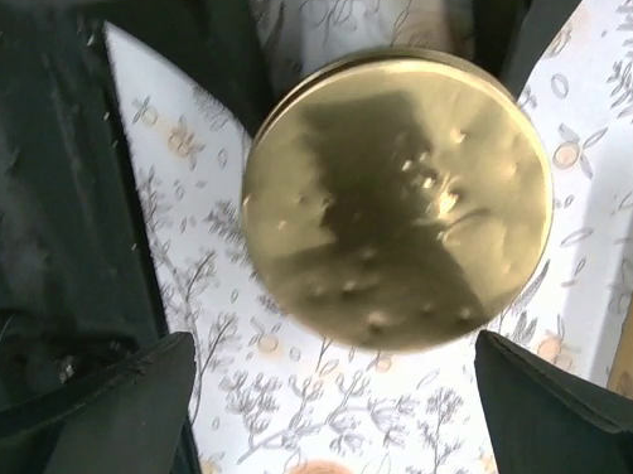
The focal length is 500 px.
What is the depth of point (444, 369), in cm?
23.4
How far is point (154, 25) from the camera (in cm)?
10.6
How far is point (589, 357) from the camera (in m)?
0.228
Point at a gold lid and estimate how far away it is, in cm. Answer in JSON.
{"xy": [396, 216], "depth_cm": 12.8}
